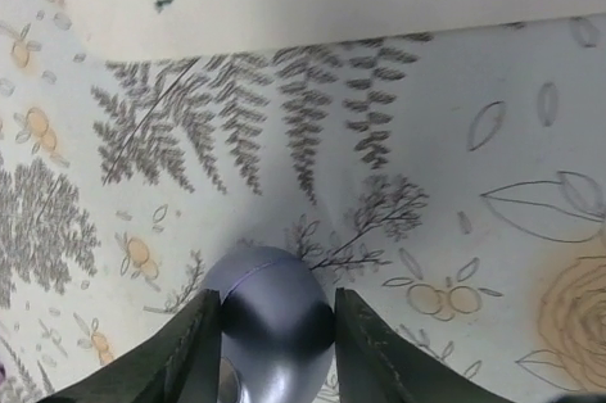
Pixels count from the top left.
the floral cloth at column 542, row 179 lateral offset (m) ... right 0.059
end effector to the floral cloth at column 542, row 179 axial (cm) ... 0.6
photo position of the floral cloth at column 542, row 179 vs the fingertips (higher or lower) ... higher
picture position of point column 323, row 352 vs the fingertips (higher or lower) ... lower
